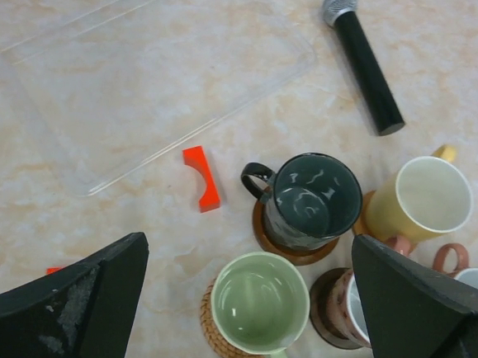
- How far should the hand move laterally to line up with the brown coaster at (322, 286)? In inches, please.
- right 3 in
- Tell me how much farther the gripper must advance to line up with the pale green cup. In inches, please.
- 4 in
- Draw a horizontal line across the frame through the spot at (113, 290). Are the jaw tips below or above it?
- above
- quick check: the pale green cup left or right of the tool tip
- right
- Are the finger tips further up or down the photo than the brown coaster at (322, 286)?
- up
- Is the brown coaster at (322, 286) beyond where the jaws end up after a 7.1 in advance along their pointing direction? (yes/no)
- no
